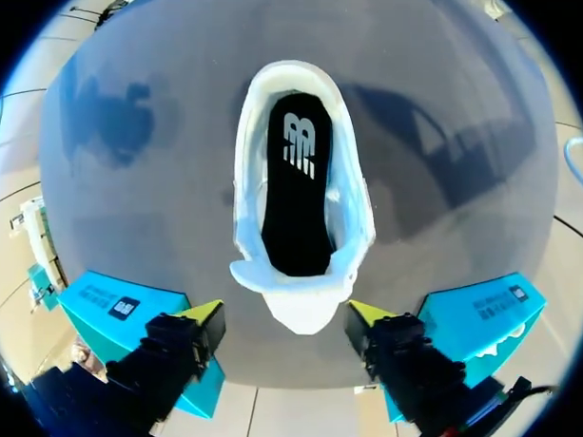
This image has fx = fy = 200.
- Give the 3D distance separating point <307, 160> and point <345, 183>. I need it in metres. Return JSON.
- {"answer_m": 0.046}
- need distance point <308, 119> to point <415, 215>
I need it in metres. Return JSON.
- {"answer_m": 0.178}
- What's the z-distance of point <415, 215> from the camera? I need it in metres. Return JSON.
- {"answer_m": 0.225}
